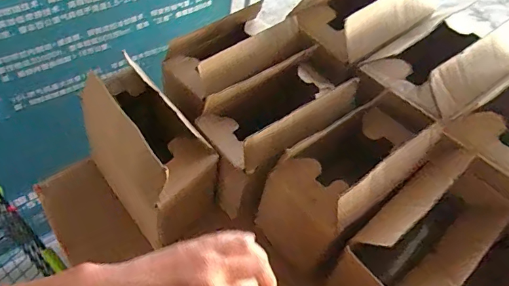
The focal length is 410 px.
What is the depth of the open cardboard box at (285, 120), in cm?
55.5
